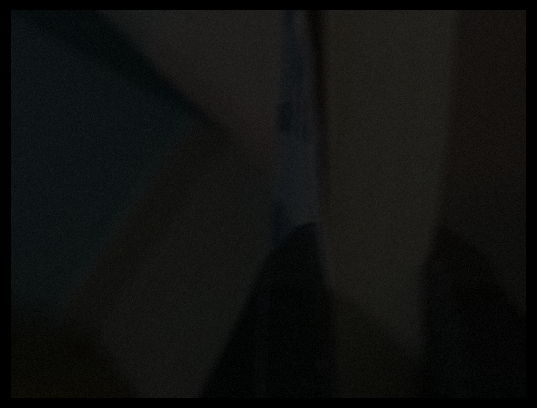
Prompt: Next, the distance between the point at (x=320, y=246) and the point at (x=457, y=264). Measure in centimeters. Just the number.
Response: 1.6

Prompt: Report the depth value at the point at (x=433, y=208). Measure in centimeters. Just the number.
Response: 8.5

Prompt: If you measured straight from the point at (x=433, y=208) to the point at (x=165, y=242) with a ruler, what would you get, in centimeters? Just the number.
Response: 95.8

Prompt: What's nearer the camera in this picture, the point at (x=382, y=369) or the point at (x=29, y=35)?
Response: point at (x=382, y=369)

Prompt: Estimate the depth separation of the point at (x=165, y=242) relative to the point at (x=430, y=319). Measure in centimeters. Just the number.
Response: 94.5

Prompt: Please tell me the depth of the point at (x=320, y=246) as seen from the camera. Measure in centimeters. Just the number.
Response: 8.9

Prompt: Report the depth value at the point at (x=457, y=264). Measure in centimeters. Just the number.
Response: 8.5

